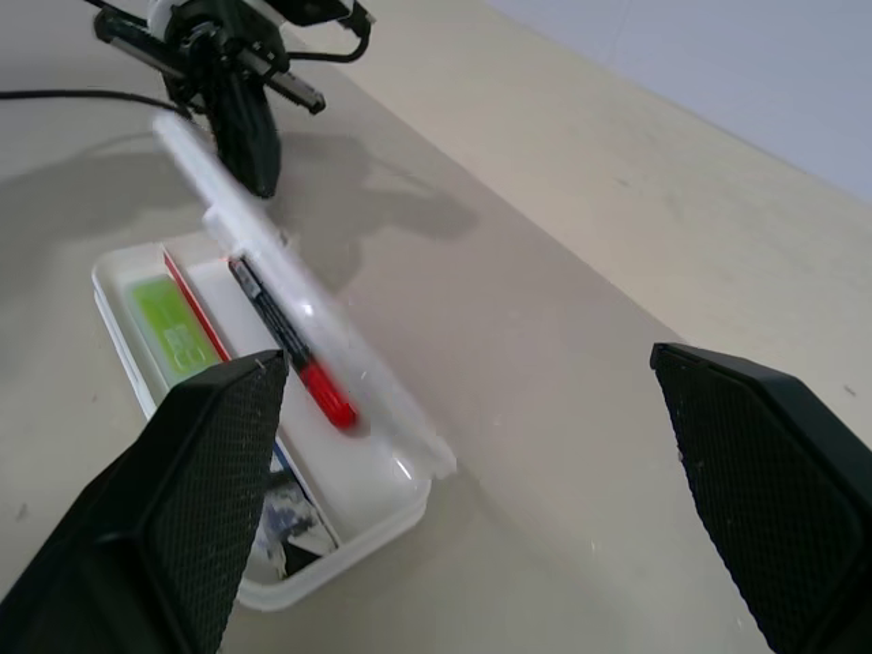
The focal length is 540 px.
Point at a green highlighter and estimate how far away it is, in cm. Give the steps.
Position in the image: (183, 350)
Edges: (146, 338), (194, 313)
Apparent size = √((194 - 146)² + (338 - 313)²) = 54 px
True size ≈ 2.5 cm
Distance = focal length × true size / apparent size = 540 × 2.5 / 54 = 25.0 cm
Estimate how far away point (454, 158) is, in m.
0.440
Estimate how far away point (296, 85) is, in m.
0.299
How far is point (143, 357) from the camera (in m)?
0.257
